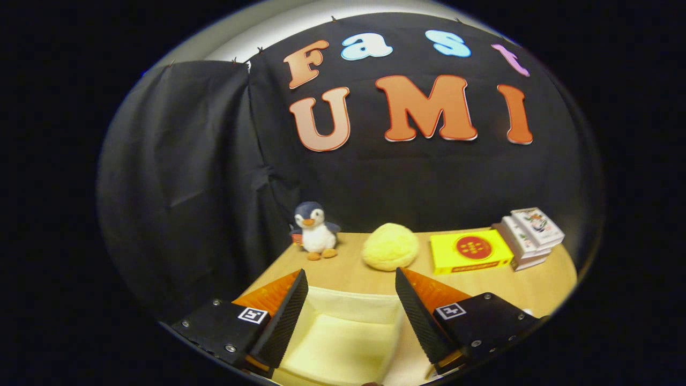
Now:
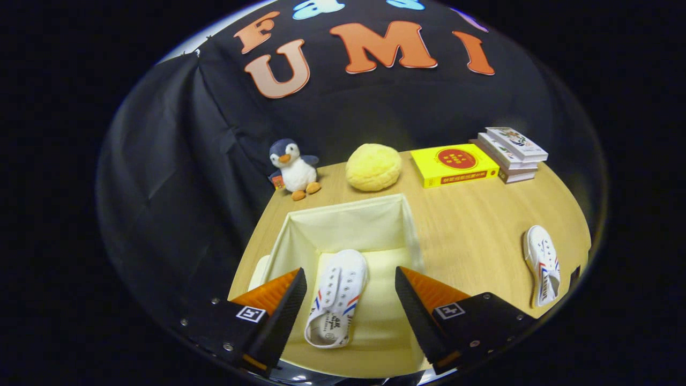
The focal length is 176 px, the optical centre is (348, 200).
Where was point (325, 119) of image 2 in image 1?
[357, 185]
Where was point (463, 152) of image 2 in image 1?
[482, 240]
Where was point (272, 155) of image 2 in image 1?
[297, 215]
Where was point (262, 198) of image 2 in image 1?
[279, 243]
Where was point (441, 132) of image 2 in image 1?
[466, 212]
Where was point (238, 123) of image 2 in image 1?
[274, 164]
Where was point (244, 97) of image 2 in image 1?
[284, 139]
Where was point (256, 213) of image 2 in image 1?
[270, 256]
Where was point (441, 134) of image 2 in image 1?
[465, 214]
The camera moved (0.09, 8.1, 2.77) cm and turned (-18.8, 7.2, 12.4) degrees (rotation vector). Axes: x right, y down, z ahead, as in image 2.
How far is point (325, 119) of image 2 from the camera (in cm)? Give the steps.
In image 1: (357, 185)
Lens distortion: too large to triangulate
Estimated depth ≈ 68.6 cm
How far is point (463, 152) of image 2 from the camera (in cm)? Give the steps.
In image 1: (482, 240)
Lens distortion: too large to triangulate
Estimated depth ≈ 49.8 cm
